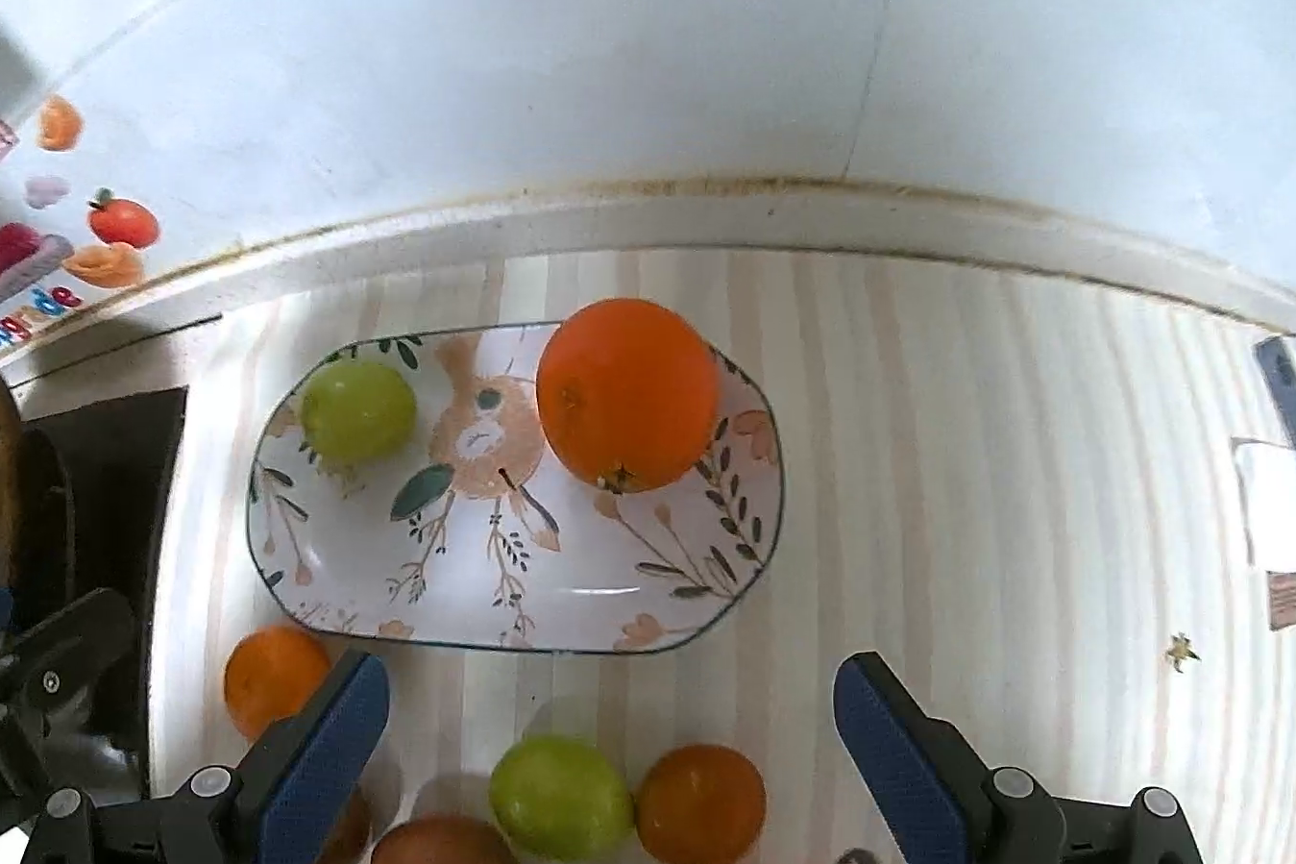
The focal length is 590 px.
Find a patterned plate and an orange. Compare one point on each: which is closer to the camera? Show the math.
Patterned plate: at (466, 540), depth ≈ 28.1 cm
Orange: at (625, 376), depth ≈ 21.7 cm
Compare the depths: 21.7 < 28.1
Answer: orange
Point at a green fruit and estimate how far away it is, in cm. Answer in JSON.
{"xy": [556, 797], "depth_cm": 20.6}
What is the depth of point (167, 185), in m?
0.239
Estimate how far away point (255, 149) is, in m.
0.231
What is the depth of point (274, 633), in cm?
24.9
